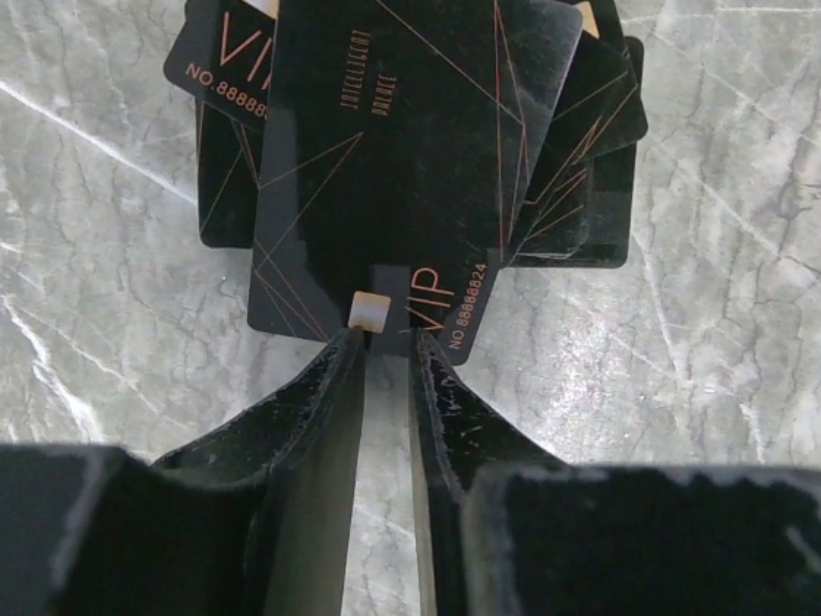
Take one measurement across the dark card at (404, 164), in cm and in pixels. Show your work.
Real size: about 5.7 cm
Edge pixels: (265, 132), (524, 192)
Size in pixels = sqrt((524 - 265)^2 + (192 - 132)^2) = 266 px
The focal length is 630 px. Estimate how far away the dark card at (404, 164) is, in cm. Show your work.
Depth = focal length * real size / size in pixels = 630 * 5.7 / 266 = 13.5 cm
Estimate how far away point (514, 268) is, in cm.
15.3
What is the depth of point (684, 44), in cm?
14.5
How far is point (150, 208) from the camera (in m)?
0.145
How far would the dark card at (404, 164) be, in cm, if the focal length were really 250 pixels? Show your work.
Depth = focal length * real size / size in pixels = 250 * 5.7 / 266 = 5.4 cm
